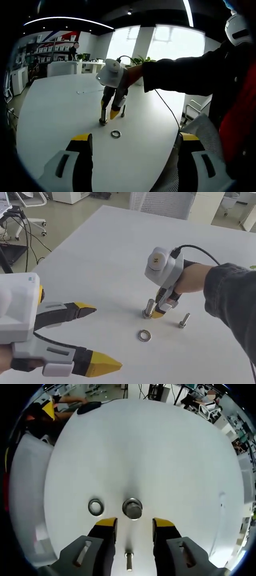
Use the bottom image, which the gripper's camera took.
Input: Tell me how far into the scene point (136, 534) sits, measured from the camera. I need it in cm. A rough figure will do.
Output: I'd estimate 14 centimetres.
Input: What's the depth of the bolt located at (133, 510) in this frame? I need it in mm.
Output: Depth: 91 millimetres.
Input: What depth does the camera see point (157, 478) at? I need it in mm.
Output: Point (157, 478) sits about 168 millimetres away.
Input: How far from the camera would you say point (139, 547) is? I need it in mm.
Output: Maybe 137 millimetres.
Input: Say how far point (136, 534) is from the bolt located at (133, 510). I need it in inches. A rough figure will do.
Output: I'd say 4 inches.
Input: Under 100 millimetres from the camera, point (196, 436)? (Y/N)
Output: N
